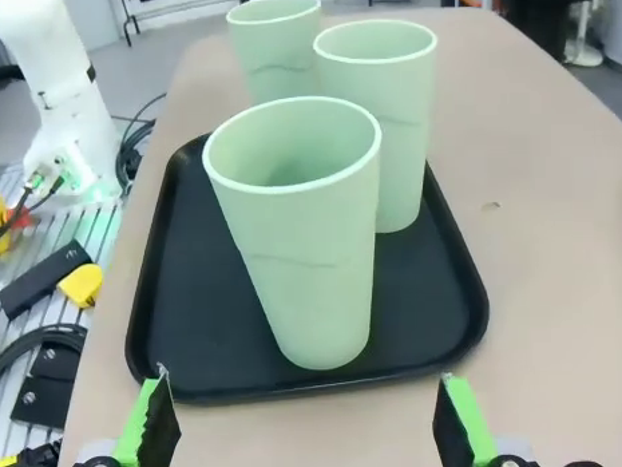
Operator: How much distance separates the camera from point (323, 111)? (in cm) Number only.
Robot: 26.0
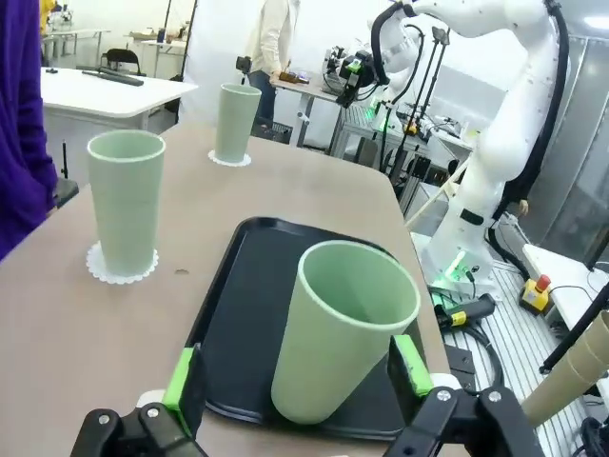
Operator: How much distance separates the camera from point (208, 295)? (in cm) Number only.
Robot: 37.1
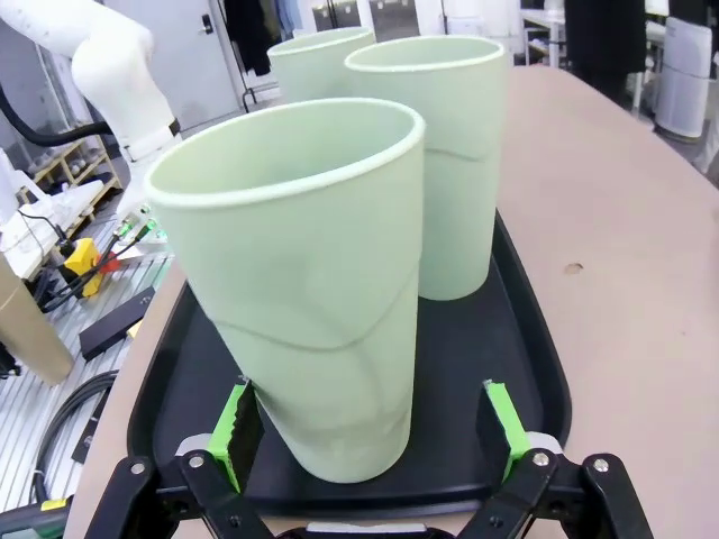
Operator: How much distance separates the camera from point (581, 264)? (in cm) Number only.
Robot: 28.0
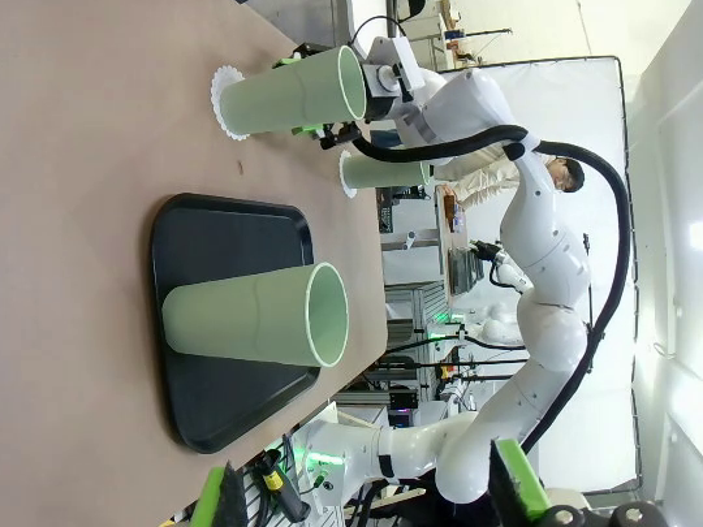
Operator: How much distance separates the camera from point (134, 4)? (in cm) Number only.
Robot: 37.5
